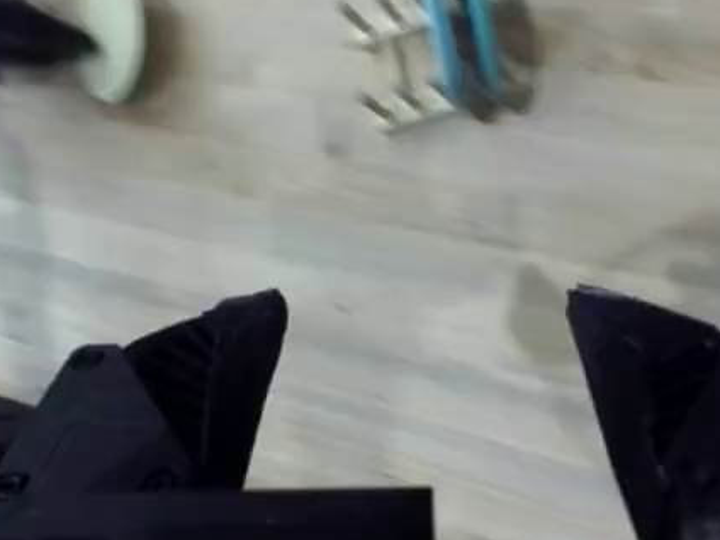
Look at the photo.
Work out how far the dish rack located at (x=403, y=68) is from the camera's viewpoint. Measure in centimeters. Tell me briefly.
48.8 cm, roughly.

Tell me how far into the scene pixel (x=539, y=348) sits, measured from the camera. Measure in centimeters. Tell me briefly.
Roughly 45.7 cm.

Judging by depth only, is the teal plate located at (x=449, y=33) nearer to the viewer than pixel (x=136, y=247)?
yes

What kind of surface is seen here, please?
A pale, streaky, wood-look surface

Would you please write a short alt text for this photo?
A blurry view past black gripper fingers shows a metal rack holding blue items and a pale green disc near the top edge.

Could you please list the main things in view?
Black gripper fingers, a metal rack, blue plate-like items, a pale green disc

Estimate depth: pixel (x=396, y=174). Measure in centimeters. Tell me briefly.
Around 49.6 cm.

